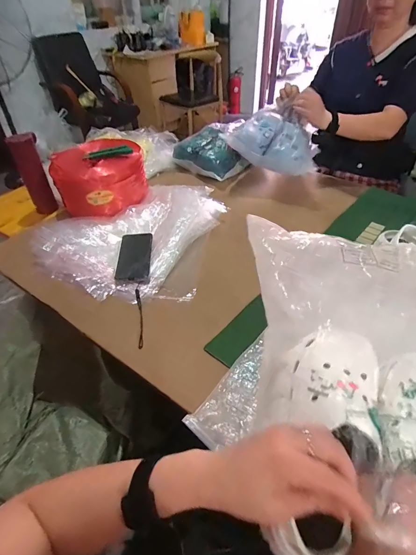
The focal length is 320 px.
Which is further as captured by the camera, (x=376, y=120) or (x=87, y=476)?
(x=376, y=120)

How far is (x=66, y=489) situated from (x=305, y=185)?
43.23 inches

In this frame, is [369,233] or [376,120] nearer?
[369,233]

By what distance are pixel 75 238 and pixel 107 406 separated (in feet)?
1.296

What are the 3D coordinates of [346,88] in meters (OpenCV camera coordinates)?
(0.527, -0.719, 1.216)

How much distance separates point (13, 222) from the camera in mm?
927

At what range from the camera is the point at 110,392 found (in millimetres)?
716

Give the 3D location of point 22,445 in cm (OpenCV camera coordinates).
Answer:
(-36.9, 33.3, 63.4)

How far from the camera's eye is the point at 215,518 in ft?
1.294

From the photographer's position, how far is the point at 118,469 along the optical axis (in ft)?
1.194

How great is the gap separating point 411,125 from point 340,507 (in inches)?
73.63

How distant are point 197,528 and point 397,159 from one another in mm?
1447

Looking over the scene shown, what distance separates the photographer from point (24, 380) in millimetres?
701

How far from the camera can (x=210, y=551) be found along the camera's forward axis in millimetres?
381

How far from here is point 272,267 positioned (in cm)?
40.2

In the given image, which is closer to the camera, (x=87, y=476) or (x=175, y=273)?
(x=87, y=476)

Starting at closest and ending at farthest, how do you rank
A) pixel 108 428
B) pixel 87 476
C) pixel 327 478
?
pixel 327 478, pixel 87 476, pixel 108 428

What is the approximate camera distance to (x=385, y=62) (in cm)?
111.9

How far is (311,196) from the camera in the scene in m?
1.121

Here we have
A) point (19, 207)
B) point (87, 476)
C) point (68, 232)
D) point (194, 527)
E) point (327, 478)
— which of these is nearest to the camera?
point (327, 478)

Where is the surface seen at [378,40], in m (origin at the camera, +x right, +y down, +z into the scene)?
(0.579, -0.805, 1.082)

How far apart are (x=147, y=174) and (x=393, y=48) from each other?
945 mm

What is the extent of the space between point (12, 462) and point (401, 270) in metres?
0.738
